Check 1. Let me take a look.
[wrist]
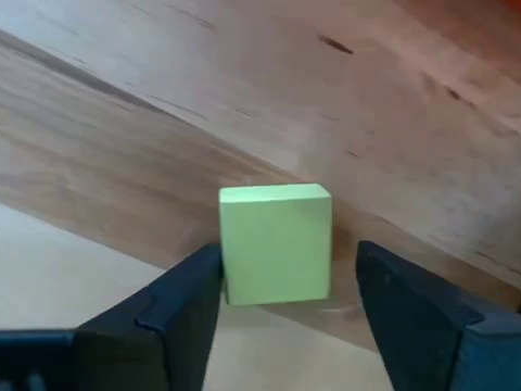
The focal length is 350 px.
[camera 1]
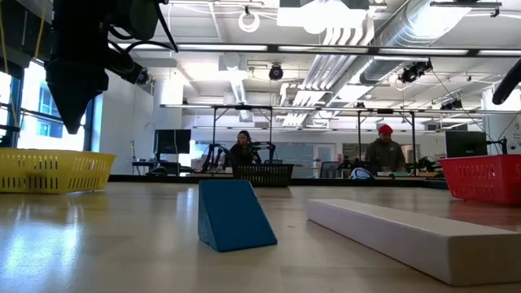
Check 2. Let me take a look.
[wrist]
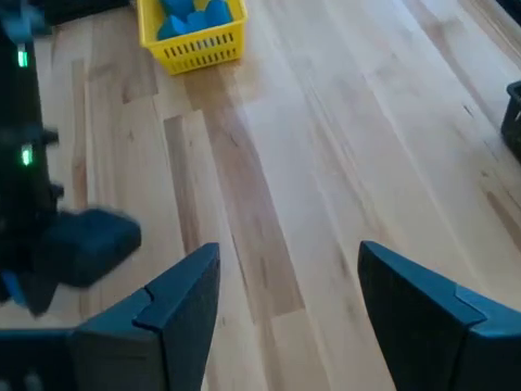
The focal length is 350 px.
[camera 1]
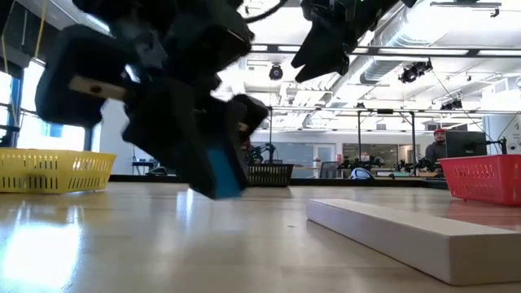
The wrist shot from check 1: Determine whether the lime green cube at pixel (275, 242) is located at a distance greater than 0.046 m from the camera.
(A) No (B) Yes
(B) Yes
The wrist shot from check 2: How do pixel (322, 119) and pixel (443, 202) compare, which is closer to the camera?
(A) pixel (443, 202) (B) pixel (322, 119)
(A) pixel (443, 202)
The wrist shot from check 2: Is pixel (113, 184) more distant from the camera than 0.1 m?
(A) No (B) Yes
(B) Yes
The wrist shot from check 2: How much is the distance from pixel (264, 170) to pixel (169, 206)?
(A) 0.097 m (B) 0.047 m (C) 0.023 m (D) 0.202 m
(A) 0.097 m
